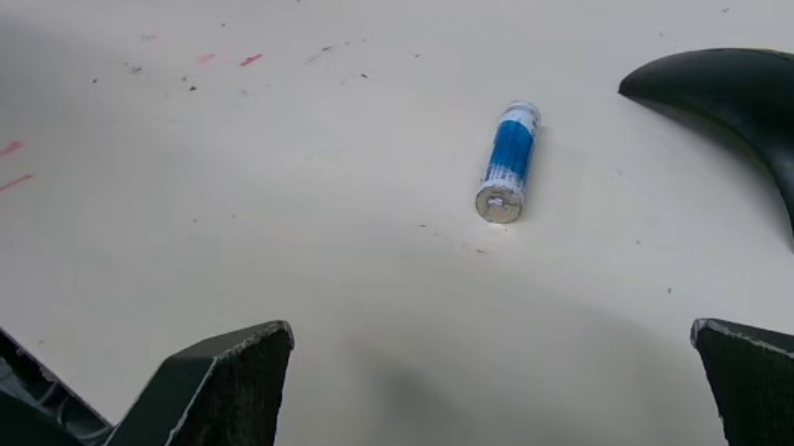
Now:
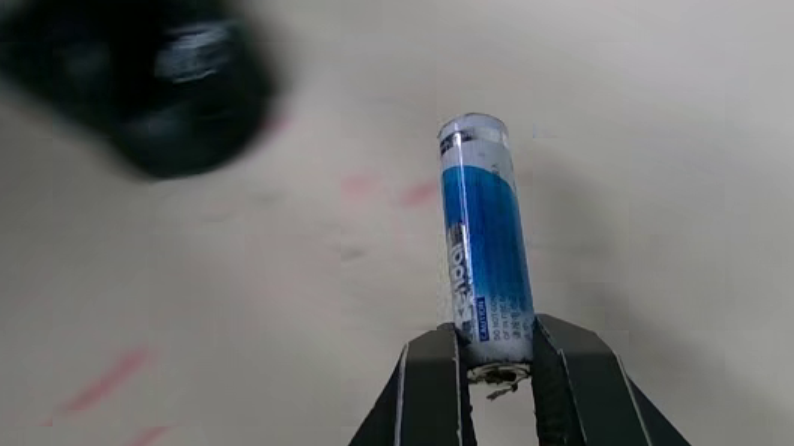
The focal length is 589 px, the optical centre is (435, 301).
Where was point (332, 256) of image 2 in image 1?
[172, 93]
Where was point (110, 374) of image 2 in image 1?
out of view
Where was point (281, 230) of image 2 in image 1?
[137, 87]
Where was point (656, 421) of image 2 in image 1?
on the gripper
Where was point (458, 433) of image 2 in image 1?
on the gripper
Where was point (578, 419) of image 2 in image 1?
on the gripper
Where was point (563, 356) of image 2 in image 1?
on the gripper
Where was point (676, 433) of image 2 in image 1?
on the gripper
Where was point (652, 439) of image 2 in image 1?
on the gripper
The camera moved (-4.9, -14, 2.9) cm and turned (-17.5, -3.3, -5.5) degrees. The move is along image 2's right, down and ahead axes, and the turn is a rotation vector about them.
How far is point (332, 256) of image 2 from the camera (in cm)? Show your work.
Same point in image 1: (172, 93)
Lens distortion: small
Without the rotation = (172, 93) rotated by (17.5, 3.3, 5.5) degrees = (202, -162)
Disparity in y = -162 − 256 = -418 px
Pixels from centre = -162 − 301 = -463 px
Depth = (focal length × move down − pixels from centre × move ahead) / disparity = (589 × (-14) − (-463) × 2.9) / (-418) = (-8246 − (-1342.7)) / (-418) = -6903.3 / (-418) = 16.5 cm
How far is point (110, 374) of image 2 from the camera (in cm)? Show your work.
Same point in image 1: out of view, so can't triangulate
Depth ≈ 15.2 cm
